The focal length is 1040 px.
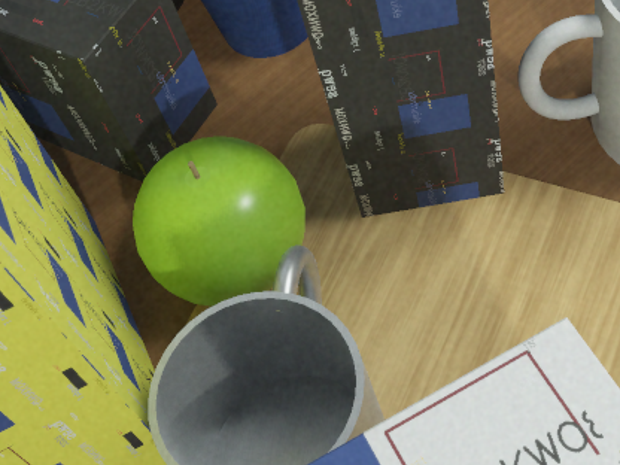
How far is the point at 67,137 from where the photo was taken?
0.56 metres

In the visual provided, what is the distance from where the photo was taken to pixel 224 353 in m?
0.43

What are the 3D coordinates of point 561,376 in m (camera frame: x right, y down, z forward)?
(0.068, 0.039, 0.279)

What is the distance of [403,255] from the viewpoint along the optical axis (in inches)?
19.49

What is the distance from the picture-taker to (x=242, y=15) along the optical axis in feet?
1.78

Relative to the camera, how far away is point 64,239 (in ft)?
1.38

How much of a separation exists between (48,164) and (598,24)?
251 millimetres

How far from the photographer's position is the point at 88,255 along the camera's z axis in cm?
46.2

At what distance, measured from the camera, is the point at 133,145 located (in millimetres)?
516

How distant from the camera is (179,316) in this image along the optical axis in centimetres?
50.3

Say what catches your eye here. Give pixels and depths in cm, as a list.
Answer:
- box [394, 6]: 38.9 cm
- mug [258, 394]: 46.8 cm

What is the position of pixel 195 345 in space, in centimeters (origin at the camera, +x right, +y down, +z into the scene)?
(-4.4, 4.4, 41.5)
